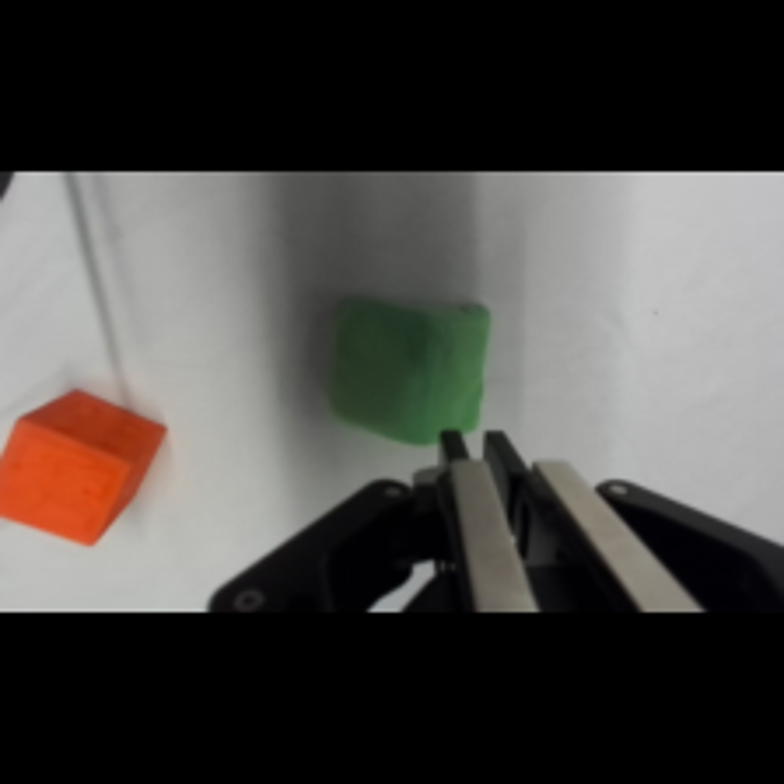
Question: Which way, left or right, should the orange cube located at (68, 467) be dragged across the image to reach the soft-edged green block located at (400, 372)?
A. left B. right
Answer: B.

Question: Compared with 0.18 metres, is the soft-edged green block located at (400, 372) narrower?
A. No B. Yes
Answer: B.

